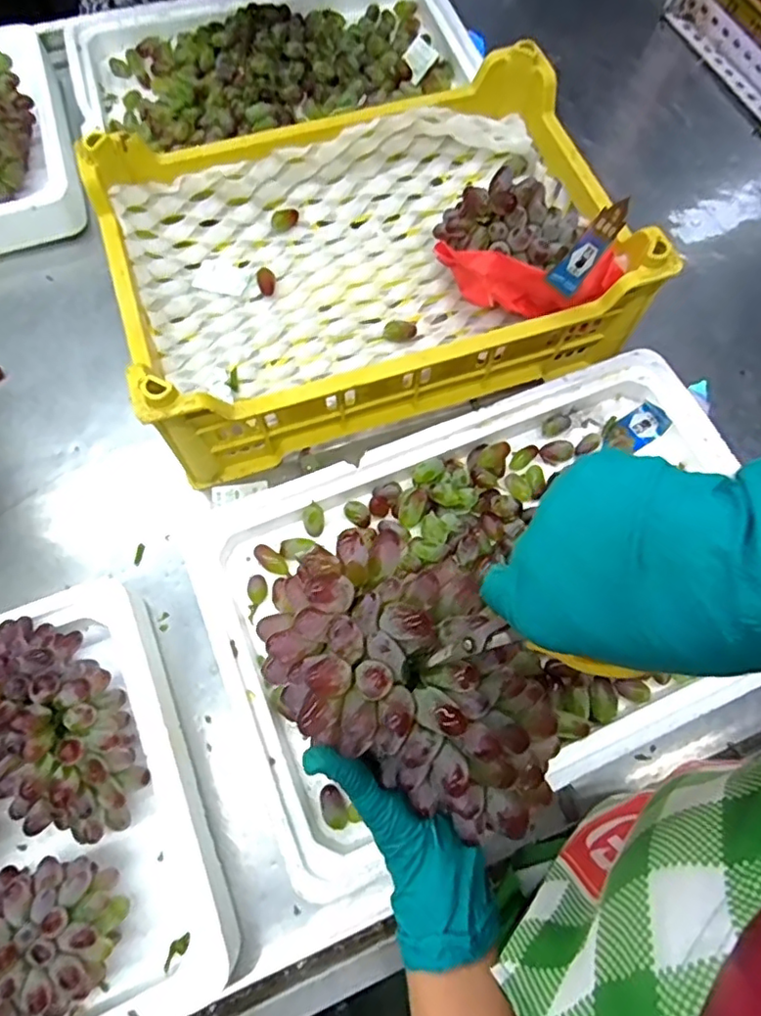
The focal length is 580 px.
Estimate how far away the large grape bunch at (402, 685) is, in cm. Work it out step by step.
Endpoints: (273, 583), (550, 758)
Physical size: about 17.7 cm
Size in pixels = sqrt((550 - 273)^2 + (758 - 583)^2) = 328 px
Depth = focal length * physical size / size in pixels = 580 * 17.7 / 328 = 31.3 cm
